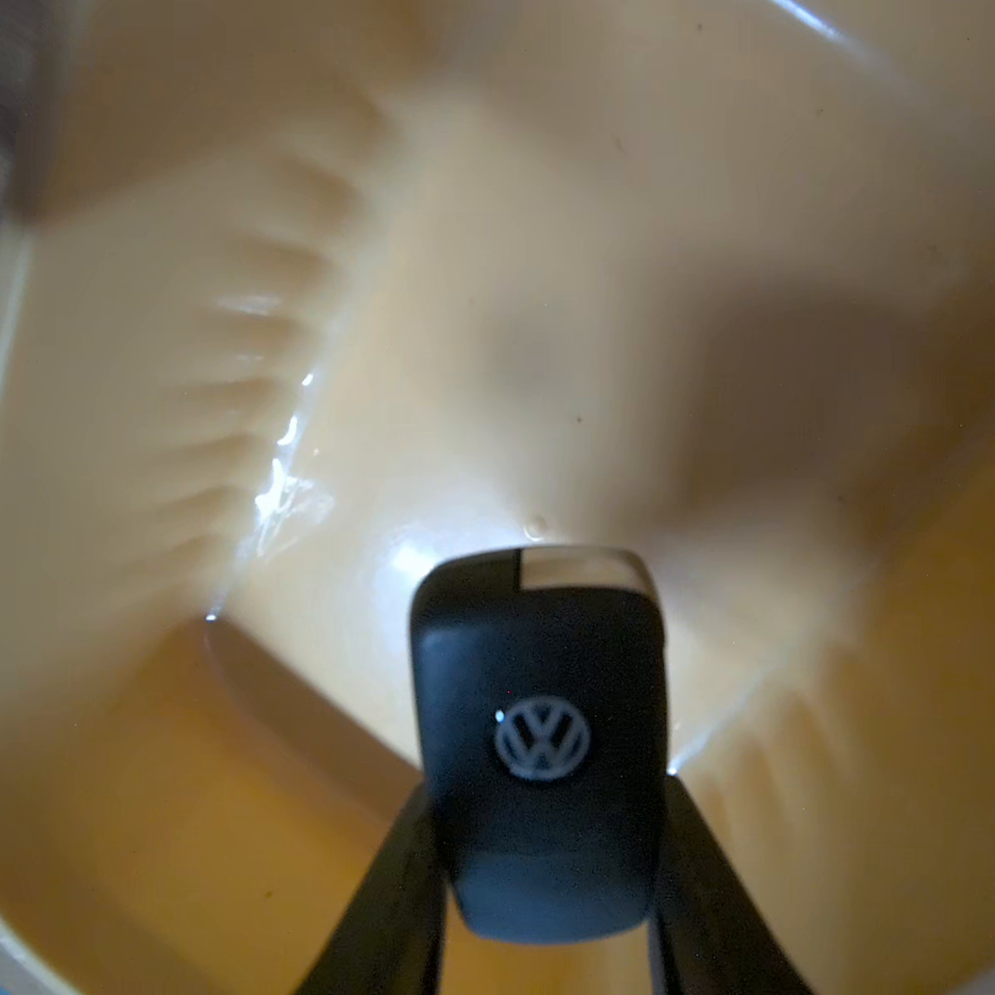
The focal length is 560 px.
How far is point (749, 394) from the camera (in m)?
0.118
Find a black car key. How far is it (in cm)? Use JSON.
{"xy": [541, 759], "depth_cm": 7.0}
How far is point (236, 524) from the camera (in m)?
0.146
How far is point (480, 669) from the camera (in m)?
0.068
